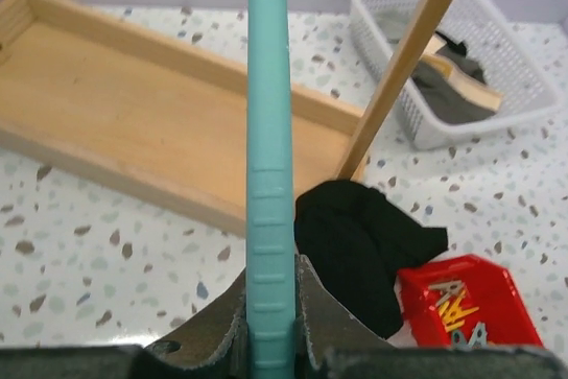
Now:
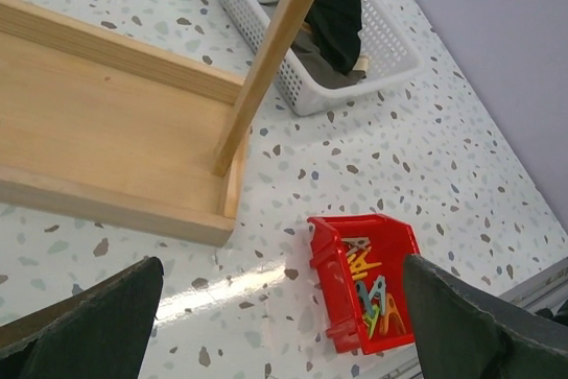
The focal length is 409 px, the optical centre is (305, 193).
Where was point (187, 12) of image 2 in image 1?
[322, 50]
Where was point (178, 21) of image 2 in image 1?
[312, 58]
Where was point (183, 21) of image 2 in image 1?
[317, 58]
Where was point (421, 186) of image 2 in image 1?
[550, 233]
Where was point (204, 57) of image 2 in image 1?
[332, 91]
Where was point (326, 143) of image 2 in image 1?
[444, 179]
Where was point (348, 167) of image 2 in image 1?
[465, 205]
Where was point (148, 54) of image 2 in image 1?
hidden
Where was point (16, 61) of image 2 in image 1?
[181, 92]
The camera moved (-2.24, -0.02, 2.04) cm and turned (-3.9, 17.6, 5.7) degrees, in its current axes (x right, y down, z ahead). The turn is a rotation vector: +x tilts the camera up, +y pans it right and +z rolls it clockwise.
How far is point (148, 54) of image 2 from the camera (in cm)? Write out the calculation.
Same point in image 1: hidden, so can't triangulate
Depth ≈ 52.7 cm
